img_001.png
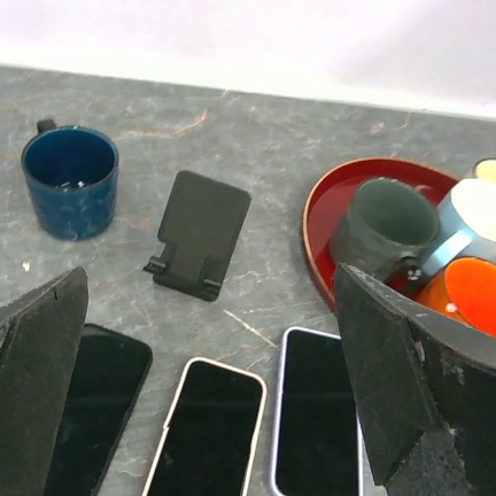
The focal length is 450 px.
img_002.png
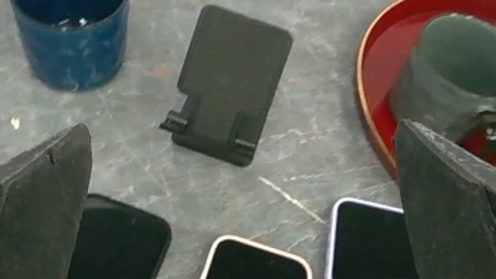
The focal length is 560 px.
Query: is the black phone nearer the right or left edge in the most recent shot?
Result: left
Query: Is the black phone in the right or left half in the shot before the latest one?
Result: left
